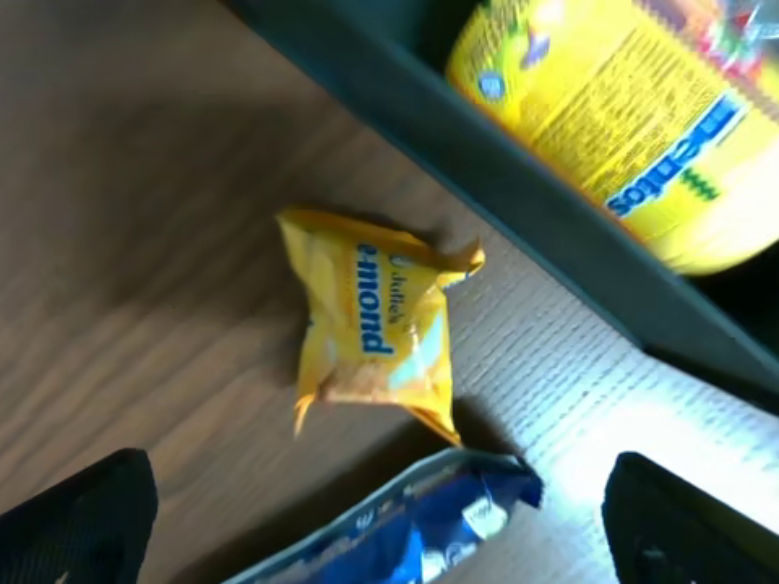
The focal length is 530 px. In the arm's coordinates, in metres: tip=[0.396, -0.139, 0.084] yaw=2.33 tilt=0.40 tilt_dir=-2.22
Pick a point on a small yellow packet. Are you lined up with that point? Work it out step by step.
Small yellow packet: at (372, 325)
Going straight down, the gripper lands at: (385, 397)
Error right in the image ≈ -0.003 m
Error up in the image ≈ 0.021 m
Image right, in the arm's axes = (cos(yaw), sin(yaw)) = (cos(2.33), sin(2.33)) = (-0.688, 0.725)
Image up, in the arm's axes = (-sin(yaw), cos(yaw)) = (-0.725, -0.688)
Move = error right · image right + error up · image up = -0.003 · (-0.688, 0.725) + 0.021 · (-0.725, -0.688) = (-0.013, -0.017) m
New position = tip + move = (0.396, -0.139) + (-0.013, -0.017) = (0.383, -0.156) m
Length of the move = √((-0.013)² + (-0.017)²) = 0.021 m
Lined up (within 0.02 m)? 0.021 ≥ 0.02, so no
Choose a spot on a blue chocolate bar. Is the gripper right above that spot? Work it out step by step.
Blue chocolate bar: at (411, 519)
Going straight down, the gripper lands at: (385, 397)
Error right in the image ≈ 0.008 m
Error up in the image ≈ -0.042 m
Image right, in the arm's axes = (cos(yaw), sin(yaw)) = (cos(2.33), sin(2.33)) = (-0.688, 0.725)
Image up, in the arm's axes = (-sin(yaw), cos(yaw)) = (-0.725, -0.688)
Move = error right · image right + error up · image up = 0.008 · (-0.688, 0.725) + (-0.042) · (-0.725, -0.688) = (0.025, 0.035) m
New position = tip + move = (0.396, -0.139) + (0.025, 0.035) = (0.421, -0.104) m
Length of the move = √(0.025² + 0.035²) = 0.043 m
Lined up (within 0.02 m)? 0.043 ≥ 0.02, so no
